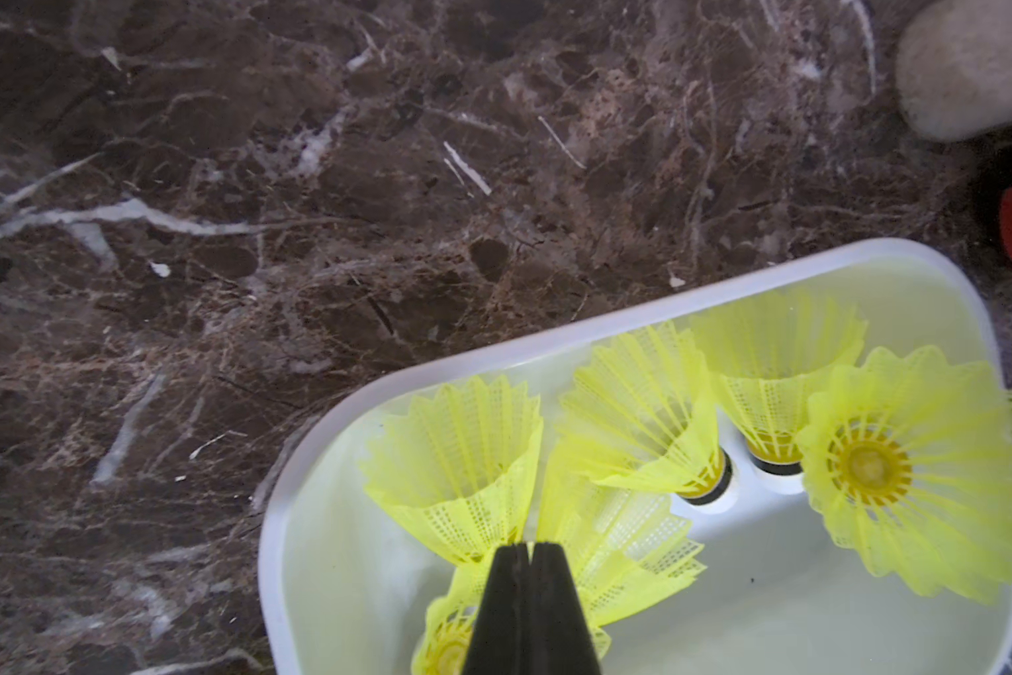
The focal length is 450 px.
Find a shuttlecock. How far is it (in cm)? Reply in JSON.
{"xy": [940, 487], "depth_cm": 15.0}
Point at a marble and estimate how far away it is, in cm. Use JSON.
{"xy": [282, 156], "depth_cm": 17.0}
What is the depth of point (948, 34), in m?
0.199
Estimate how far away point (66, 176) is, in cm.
15.7
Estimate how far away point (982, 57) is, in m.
0.192
